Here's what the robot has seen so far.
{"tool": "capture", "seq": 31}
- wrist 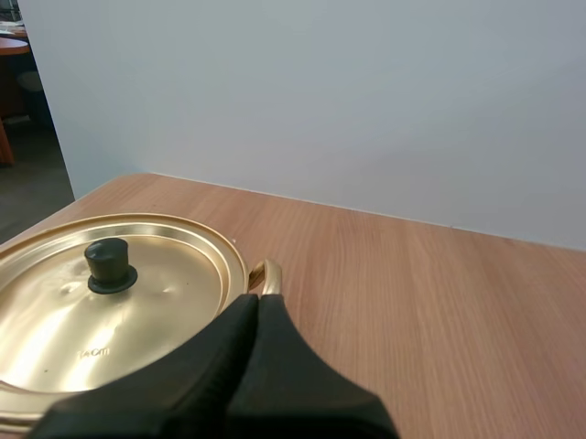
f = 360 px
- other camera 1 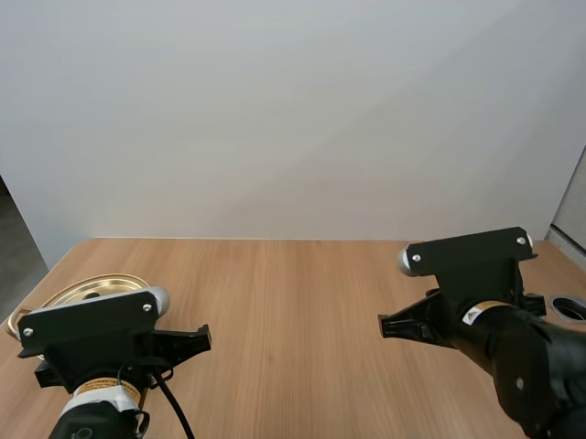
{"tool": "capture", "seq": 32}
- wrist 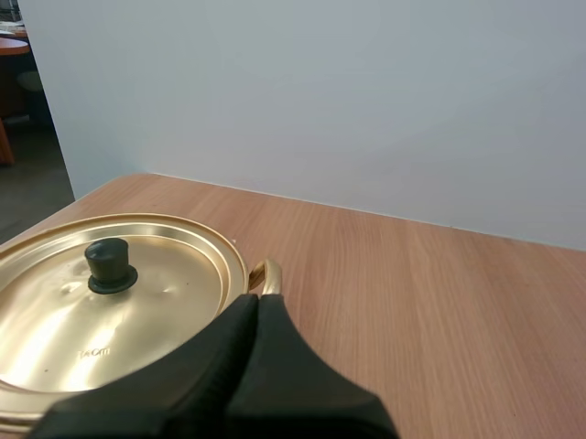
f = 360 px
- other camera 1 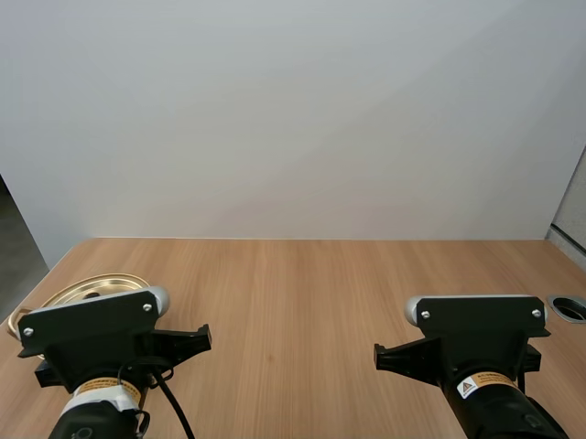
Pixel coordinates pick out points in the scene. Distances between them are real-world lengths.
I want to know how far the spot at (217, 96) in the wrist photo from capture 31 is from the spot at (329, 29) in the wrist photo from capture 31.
about 16.2 centimetres
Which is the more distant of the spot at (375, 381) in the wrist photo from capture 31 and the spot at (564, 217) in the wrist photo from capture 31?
the spot at (564, 217) in the wrist photo from capture 31
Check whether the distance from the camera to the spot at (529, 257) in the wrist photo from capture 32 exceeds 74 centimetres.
no
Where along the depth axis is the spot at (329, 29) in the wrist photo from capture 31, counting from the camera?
about 39.3 centimetres
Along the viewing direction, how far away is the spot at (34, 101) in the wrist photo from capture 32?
about 258.0 centimetres
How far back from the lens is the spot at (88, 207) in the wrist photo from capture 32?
about 43.6 centimetres
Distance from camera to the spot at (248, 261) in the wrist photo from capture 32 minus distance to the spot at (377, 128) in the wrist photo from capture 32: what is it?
about -6.9 centimetres
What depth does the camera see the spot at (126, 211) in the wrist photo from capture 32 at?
about 43.4 centimetres
